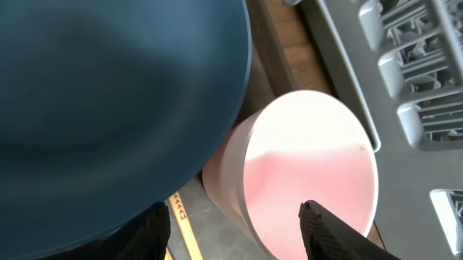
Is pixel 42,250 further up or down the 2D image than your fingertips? down
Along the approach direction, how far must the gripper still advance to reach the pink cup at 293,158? 5.5 cm
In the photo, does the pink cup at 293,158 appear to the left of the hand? no
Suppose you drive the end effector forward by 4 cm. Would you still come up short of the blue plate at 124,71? yes
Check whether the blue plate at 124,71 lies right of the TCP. no
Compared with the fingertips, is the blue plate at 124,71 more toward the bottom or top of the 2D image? top
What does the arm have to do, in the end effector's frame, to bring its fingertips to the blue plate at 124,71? 7.0 cm to the left; 4.0 cm up; 8.3 cm forward
